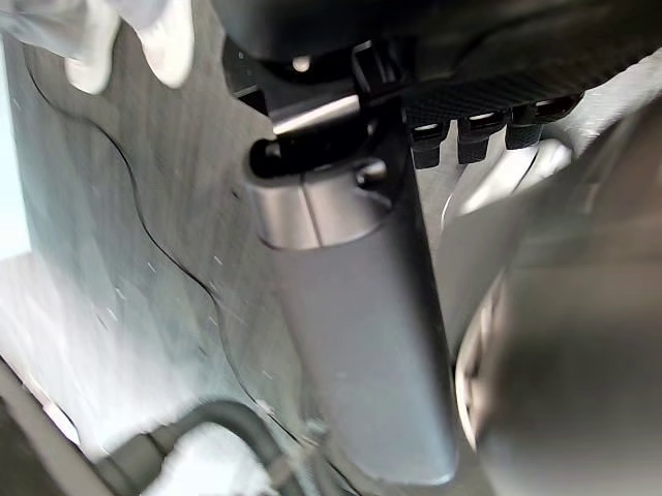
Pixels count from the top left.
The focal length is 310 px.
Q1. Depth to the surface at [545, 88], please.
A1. Roughly 6.1 cm

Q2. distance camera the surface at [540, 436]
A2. Roughly 15.4 cm

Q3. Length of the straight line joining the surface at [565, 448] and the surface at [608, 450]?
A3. Roughly 1.7 cm

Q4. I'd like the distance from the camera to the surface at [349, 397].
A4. Roughly 7.3 cm

